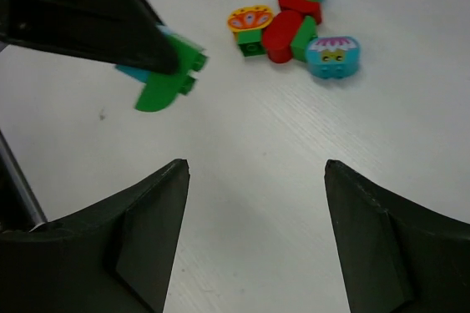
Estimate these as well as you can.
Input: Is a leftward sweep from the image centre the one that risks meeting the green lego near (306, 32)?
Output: No
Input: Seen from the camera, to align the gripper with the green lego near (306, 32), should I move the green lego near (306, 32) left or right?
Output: Left
